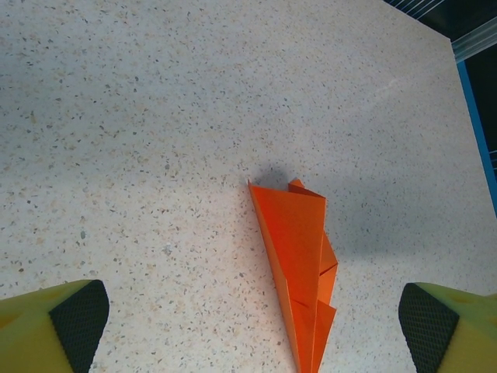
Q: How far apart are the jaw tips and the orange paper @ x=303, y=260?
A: 180 millimeters in a straight line.
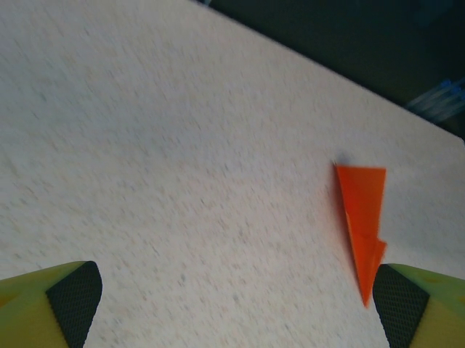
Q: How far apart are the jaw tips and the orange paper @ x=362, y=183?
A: 368 millimeters in a straight line.
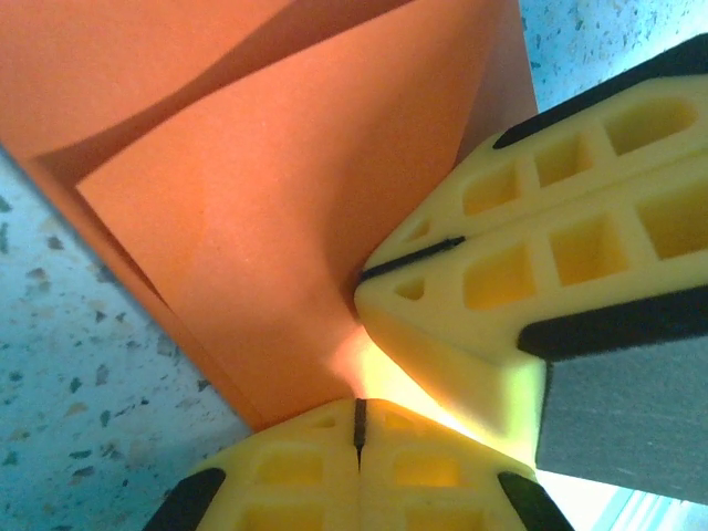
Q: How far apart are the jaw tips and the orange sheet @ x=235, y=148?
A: 62 millimeters in a straight line.
